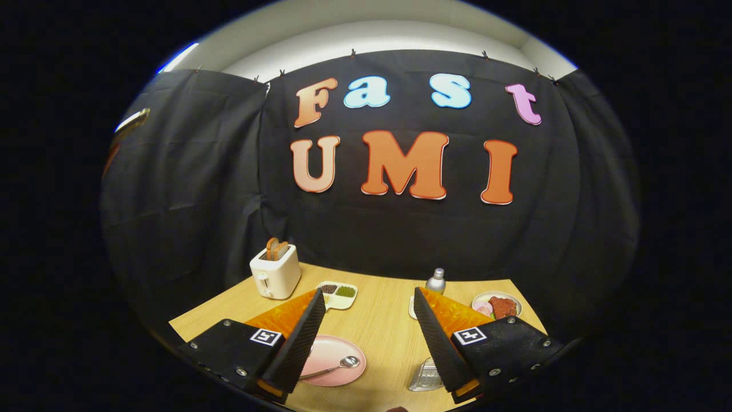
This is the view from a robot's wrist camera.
sensor-to-point (279, 181) distance (millimetres): 934
lens-to-point (513, 214) distance (millimetres): 602
the toaster at (275, 273) depth from viewpoint (millimetres): 516
